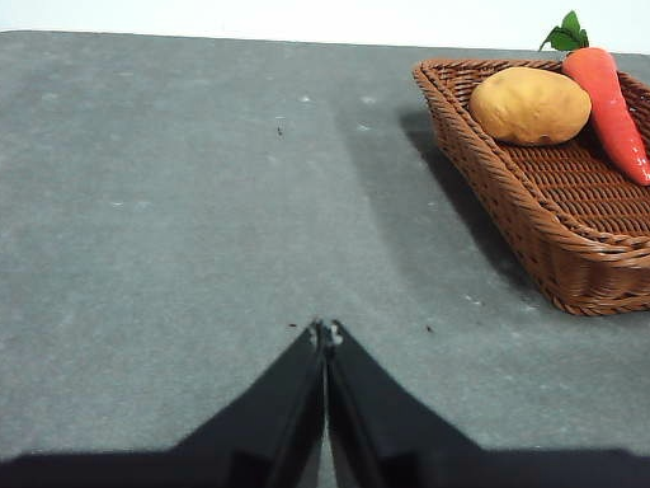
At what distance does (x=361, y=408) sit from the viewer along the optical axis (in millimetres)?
91

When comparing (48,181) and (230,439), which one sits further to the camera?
(48,181)

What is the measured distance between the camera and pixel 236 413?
0.295ft

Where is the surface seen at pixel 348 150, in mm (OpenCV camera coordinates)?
(19, -76, 468)

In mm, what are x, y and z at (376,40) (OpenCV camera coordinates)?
(66, -262, 733)

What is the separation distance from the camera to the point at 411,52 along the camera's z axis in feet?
2.331

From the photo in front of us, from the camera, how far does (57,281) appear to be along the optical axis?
12.20 inches

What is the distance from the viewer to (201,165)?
0.426m

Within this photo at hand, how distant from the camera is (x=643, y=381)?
0.938 feet

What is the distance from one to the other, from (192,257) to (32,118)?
0.237m

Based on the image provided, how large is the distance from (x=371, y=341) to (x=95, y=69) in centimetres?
44.4

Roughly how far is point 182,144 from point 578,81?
1.081 ft

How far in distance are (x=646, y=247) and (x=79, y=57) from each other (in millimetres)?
565

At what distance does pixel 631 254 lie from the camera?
0.872 ft

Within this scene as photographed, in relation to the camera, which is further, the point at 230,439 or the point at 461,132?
the point at 461,132

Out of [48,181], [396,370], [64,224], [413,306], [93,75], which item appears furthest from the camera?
[93,75]

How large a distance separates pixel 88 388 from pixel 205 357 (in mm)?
51

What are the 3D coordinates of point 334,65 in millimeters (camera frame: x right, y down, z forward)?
(11, -202, 645)

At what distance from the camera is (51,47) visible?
0.628m

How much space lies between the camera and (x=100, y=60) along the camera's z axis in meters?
0.602

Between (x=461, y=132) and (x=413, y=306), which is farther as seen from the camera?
(x=461, y=132)

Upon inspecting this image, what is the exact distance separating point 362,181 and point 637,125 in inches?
9.08

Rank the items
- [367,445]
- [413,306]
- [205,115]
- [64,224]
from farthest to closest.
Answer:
[205,115] > [64,224] > [413,306] > [367,445]
